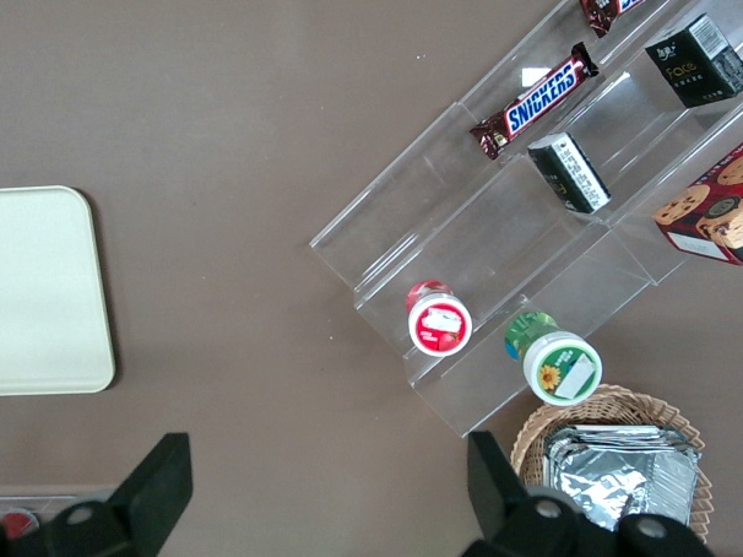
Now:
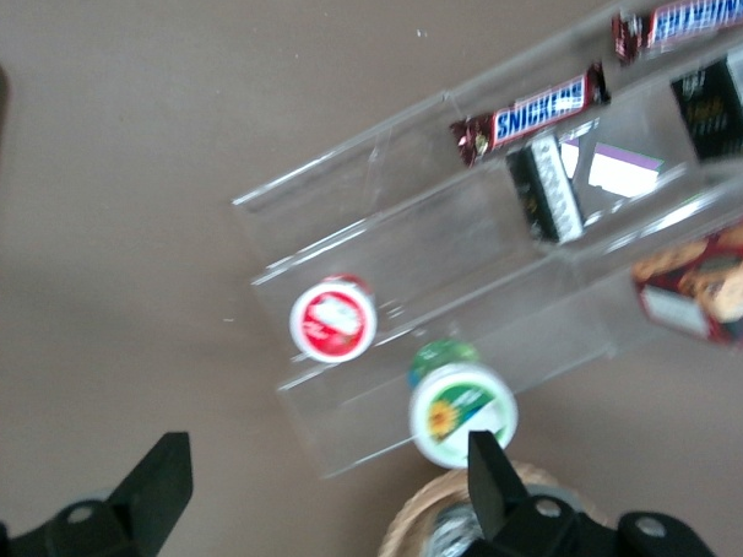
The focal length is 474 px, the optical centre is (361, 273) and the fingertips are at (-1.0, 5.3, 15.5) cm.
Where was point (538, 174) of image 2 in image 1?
[563, 165]
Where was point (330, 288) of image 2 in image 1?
[431, 302]
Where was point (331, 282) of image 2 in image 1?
[427, 294]
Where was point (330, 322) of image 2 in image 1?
[439, 327]
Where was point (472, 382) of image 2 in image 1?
[564, 345]
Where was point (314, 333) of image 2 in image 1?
[429, 338]
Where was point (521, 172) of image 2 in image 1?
[546, 165]
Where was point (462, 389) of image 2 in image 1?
[558, 352]
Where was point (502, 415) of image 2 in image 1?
[590, 362]
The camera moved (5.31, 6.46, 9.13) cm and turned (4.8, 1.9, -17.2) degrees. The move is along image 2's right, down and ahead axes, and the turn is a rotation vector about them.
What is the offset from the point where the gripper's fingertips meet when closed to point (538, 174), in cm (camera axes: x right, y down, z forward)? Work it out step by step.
Same point in image 1: (563, 165)
Lens distortion: small
Corrected for the turn = (563, 165) rotated by (-4.8, -1.9, 17.2) degrees = (559, 267)
Disparity in y = 267 - 174 = 93 px
Pixels from centre = 267 - 273 = -6 px
Depth = (focal length * move down - pixels from centre * move ahead) / disparity = (474 * 6.46 - (-6) * 9.13) / 93 = (3062.04 - (-54.78)) / 93 = 3116.82 / 93 = 33.5 cm
Right of the camera = (x - centre x) * depth / focal length = (538 - 361) * 33.5 / 474 = 12.5 cm
Down from the camera = (y - centre y) * depth / focal length = (174 - 273) * 33.5 / 474 = -7.0 cm
From the fingertips = (right, down, depth) - fingertips = (12.5, -7.0, 33.5) - (-1.0, 5.3, 15.5) = (13.5, -12.3, 18.0) cm
Between the fingers? no
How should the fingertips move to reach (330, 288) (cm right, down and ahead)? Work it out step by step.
Same point in image 1: (431, 302)
Lens distortion: small
Corrected for the turn = (431, 302) rotated by (-4.8, -1.9, 17.2) degrees = (398, 359)
Disparity in y = 359 - 288 = 71 px
Pixels from centre = 359 - 273 = 86 px
Depth = (focal length * move down - pixels from centre * move ahead) / disparity = (474 * 6.46 - 86 * 9.13) / 71 = (3062.04 - 785.18) / 71 = 2276.86 / 71 = 32.1 cm
Right of the camera = (x - centre x) * depth / focal length = (330 - 361) * 32.1 / 474 = -2.1 cm
Down from the camera = (y - centre y) * depth / focal length = (288 - 273) * 32.1 / 474 = 1.0 cm
From the fingertips = (right, down, depth) - fingertips = (-2.1, 1.0, 32.1) - (-1.0, 5.3, 15.5) = (-1.1, -4.3, 16.6) cm
Between the fingers? no
